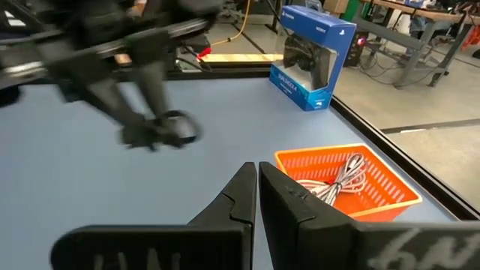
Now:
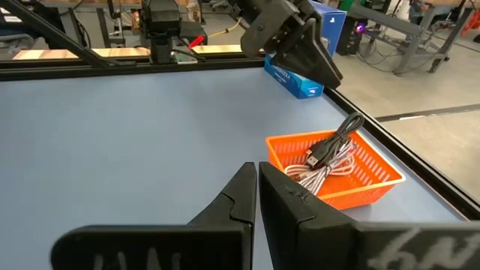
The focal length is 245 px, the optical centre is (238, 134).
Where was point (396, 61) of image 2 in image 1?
[396, 74]
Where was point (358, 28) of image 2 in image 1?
[360, 40]
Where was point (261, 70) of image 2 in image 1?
[266, 81]
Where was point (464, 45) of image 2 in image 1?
[463, 60]
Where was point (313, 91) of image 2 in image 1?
[320, 104]
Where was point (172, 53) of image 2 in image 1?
[176, 61]
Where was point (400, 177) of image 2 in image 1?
[417, 197]
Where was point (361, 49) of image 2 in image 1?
[361, 62]
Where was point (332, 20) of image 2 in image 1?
[342, 32]
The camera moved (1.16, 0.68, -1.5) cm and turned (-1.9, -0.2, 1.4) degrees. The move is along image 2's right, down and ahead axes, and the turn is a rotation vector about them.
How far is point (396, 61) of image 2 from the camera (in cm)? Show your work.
Match in image 1: (396, 74)
Lens distortion: small
With the camera's turn undone = (396, 74) rotated by (1.9, 0.2, -1.4) degrees = (397, 61)
Parallax in x = 397 − 396 = 1 px, too small to triangulate
Depth by eye ≈ 312.0 cm
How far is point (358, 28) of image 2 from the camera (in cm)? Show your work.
Match in image 1: (360, 40)
Lens distortion: small
With the camera's turn undone = (360, 40) rotated by (1.9, 0.2, -1.4) degrees = (360, 27)
Parallax in x = 360 − 358 = 2 px, too small to triangulate
Depth by eye ≈ 304.5 cm
